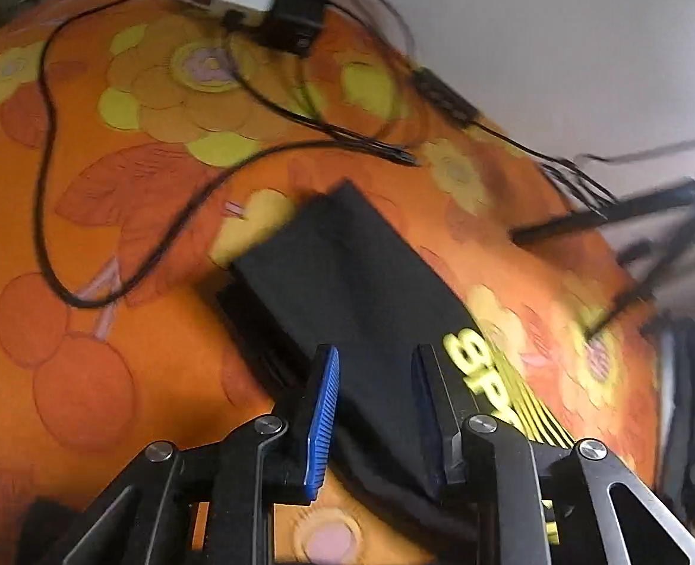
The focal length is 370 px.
Camera-to-spot at pixel [86, 141] range? (in m) Approximately 0.148 m.
Measure the spot at pixel [212, 241] to the spot at pixel [692, 264], straight line. (in m) Approximately 0.541 m.
Tell which is farther away: the spot at pixel [692, 264] or the spot at pixel [440, 228]. The spot at pixel [692, 264].
With the spot at pixel [185, 85] as zero, what's the depth of the spot at pixel [526, 264]? (in m) Approximately 0.078 m.
